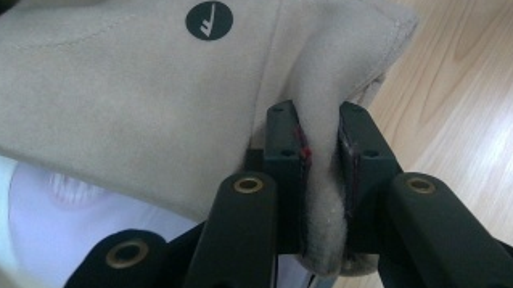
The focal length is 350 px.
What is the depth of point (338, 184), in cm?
8.7
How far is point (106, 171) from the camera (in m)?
0.138
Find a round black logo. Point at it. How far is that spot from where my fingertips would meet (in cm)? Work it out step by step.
Where the fingertips would meet: pixel (311, 142), depth ≈ 11.4 cm
Round black logo: pixel (209, 21), depth ≈ 16.6 cm
Ahead = object depth - fingertip depth = 16.6 - 11.4 = 5.2 cm
Right of the fingertips ≈ -4.4 cm
Down from the fingertips ≈ -5.4 cm
Distance = sqrt(ahead^2 + right^2 + down^2) = sqrt(5.2^2 + (-4.4)^2 + (-5.4)^2) = 8.7 cm
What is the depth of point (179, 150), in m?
0.143
